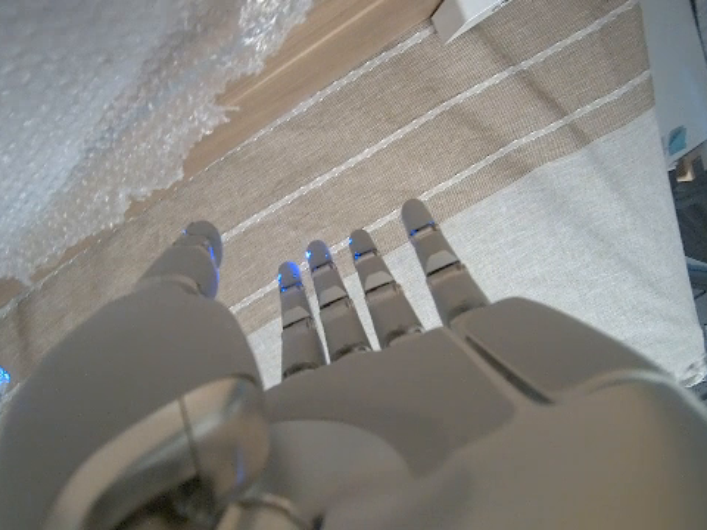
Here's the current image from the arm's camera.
Looking at this photo, what's the depth of pixel (492, 180)? Looks like 611 millimetres.
How far from the camera would you say pixel (687, 177) is? 1473 millimetres or so.
Give a pixel on the Bubble Wrap, and its distance along the optical axis in millimetres. It may not be in the frame, in which case answer "skip". (16, 119), 163 millimetres
